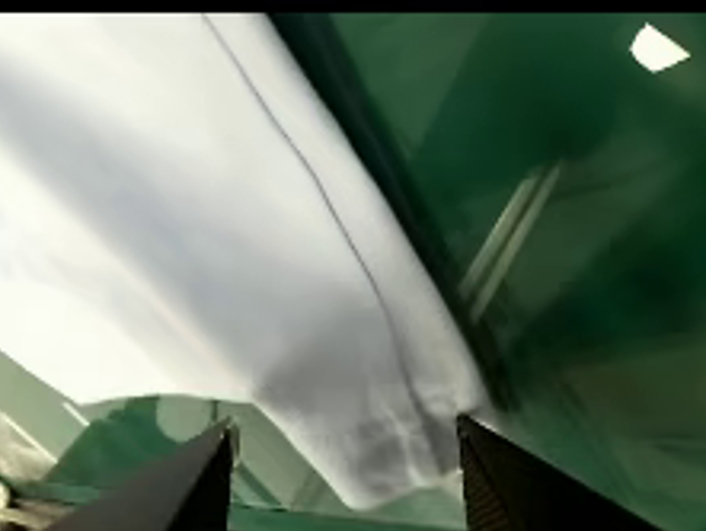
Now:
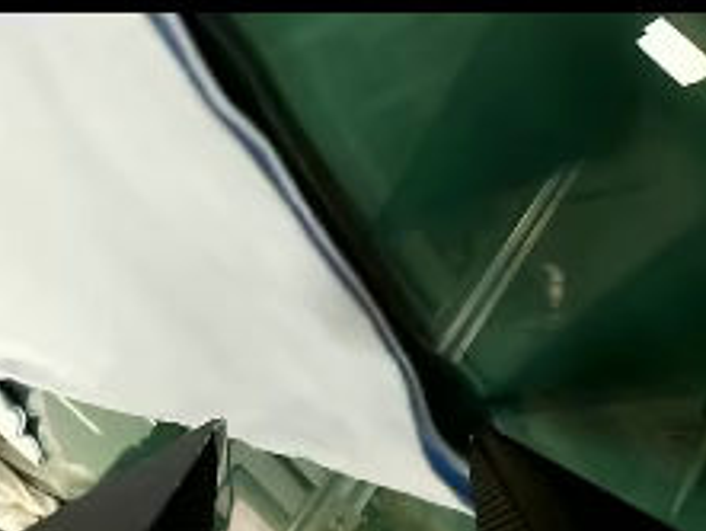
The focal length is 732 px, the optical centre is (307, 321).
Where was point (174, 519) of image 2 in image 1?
on the gripper
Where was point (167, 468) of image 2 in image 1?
on the gripper
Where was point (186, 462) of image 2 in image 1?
on the gripper
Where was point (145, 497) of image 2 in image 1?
on the gripper
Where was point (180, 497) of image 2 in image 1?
on the gripper
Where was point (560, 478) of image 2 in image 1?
on the gripper
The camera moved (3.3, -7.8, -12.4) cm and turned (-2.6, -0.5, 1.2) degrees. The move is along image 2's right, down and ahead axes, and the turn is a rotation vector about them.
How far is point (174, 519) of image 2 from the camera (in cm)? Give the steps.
In image 1: it moves with the camera, so can't triangulate
Depth by eye ≈ 13.1 cm
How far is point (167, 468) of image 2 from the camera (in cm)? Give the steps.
In image 1: it moves with the camera, so can't triangulate
Depth by eye ≈ 13.5 cm
